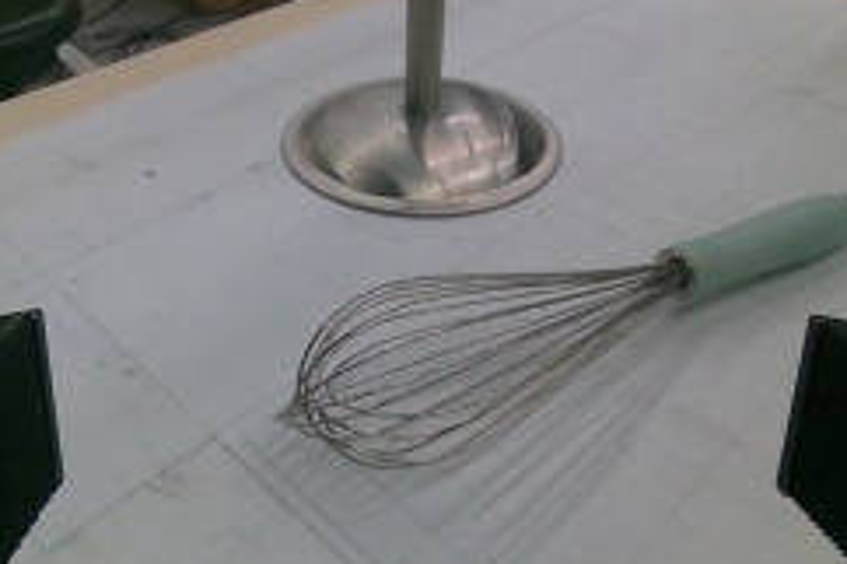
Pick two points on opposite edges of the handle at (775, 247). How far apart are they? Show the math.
Physical size: about 2.3 cm
Edge pixels: (764, 216), (783, 269)
Size in the image = sqrt((783 - 764)^2 + (269 - 216)^2) = 56 px
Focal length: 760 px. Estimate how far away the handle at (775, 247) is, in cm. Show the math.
Depth = focal length * physical size / size in the image = 760 * 2.3 / 56 = 31.2 cm
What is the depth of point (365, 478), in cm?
24.7
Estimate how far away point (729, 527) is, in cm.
23.1
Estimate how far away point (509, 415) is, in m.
0.266
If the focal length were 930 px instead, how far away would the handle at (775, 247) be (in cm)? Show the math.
Depth = focal length * physical size / size in the image = 930 * 2.3 / 56 = 38.2 cm
